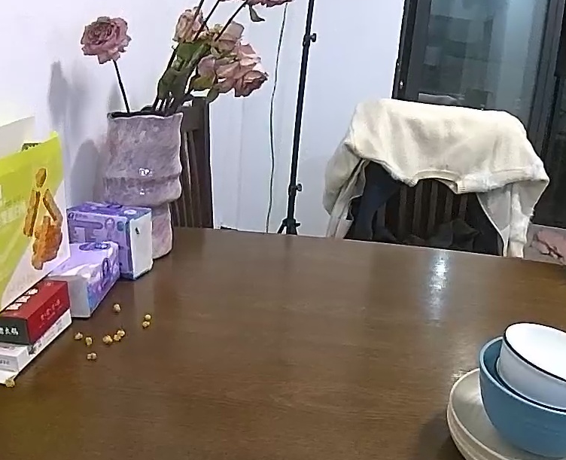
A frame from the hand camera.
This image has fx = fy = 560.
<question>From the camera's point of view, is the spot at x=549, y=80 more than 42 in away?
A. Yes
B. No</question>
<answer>A. Yes</answer>
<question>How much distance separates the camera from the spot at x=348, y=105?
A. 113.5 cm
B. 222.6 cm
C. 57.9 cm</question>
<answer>B. 222.6 cm</answer>
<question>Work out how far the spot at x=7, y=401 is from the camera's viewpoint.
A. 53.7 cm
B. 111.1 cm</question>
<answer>A. 53.7 cm</answer>
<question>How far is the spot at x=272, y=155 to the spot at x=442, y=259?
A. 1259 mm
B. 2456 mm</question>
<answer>A. 1259 mm</answer>
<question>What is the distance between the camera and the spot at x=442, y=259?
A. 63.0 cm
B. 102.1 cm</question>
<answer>B. 102.1 cm</answer>
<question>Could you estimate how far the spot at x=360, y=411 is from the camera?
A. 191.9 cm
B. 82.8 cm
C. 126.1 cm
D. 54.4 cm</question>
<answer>D. 54.4 cm</answer>
